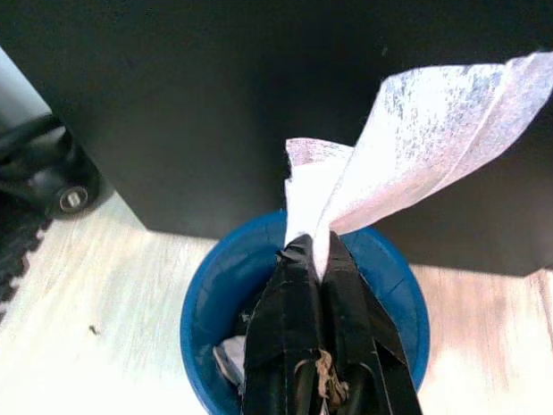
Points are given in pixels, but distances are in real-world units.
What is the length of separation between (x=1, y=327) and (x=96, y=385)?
217 mm

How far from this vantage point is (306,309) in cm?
7.1

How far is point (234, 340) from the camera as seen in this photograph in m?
0.480

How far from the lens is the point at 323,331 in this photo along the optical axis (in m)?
0.068

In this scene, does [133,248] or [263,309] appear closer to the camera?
[263,309]

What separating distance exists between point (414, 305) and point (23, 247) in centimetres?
73.1

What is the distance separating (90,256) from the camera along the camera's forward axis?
27.70 inches

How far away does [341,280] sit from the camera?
0.079 meters

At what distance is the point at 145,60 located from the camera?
0.343 metres

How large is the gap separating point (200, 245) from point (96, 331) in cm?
23.5

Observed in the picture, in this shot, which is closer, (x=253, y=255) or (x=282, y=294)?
(x=282, y=294)

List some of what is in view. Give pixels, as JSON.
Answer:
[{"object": "white tissue", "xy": [415, 163]}]

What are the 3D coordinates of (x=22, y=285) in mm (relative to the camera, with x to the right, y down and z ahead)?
(-485, 148, 688)

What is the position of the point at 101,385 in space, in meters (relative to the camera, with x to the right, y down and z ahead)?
(-0.290, 0.295, 0.600)

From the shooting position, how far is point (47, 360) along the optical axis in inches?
24.59

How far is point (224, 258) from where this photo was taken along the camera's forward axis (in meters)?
0.470

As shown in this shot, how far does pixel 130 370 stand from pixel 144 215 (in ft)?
0.875

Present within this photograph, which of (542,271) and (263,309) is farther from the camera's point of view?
(542,271)
